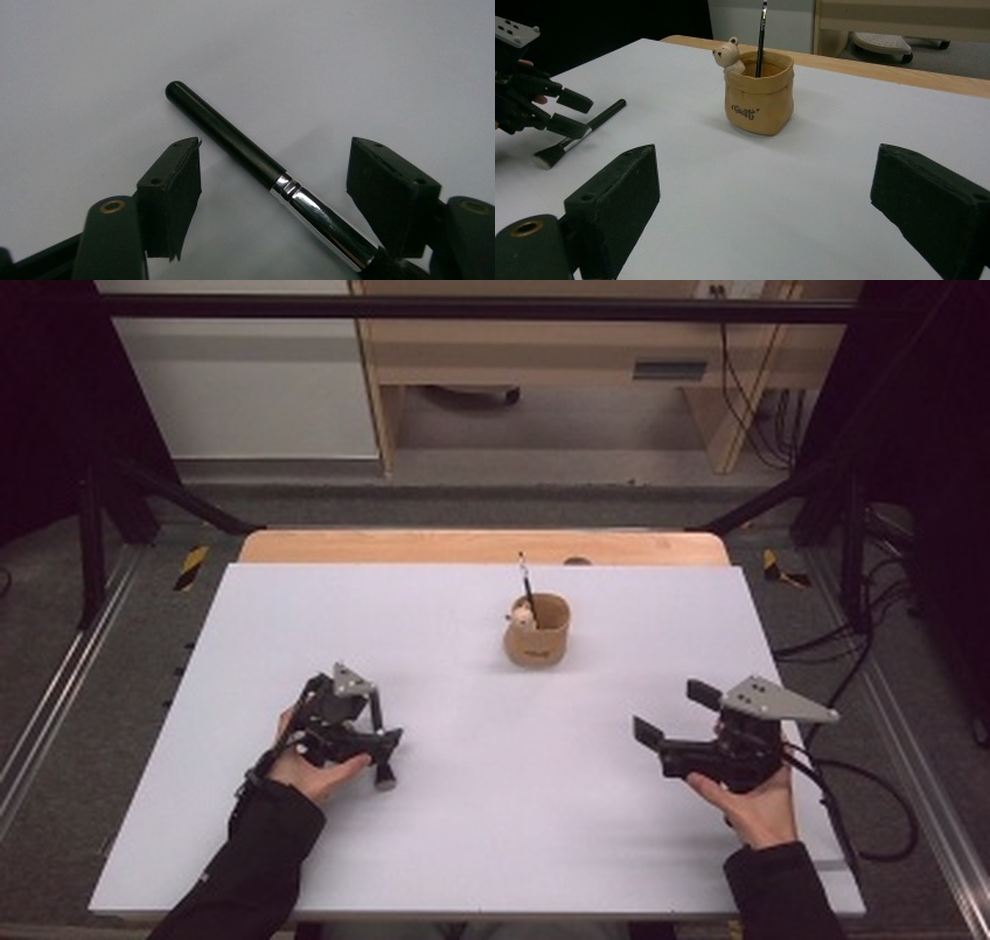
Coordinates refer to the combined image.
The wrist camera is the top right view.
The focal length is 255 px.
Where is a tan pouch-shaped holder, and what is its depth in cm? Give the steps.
Location: (759, 99)
Opposite edges: (725, 93), (791, 93)
Apparent size = 791 - 725 = 66 px
Actual size: about 7.5 cm
Depth = focal length * actual size / apparent size = 255 * 7.5 / 66 = 29.0 cm
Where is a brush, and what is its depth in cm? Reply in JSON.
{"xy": [606, 115], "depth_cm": 37.0}
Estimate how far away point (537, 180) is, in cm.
28.9
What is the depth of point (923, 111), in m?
0.305
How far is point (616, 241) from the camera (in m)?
0.067
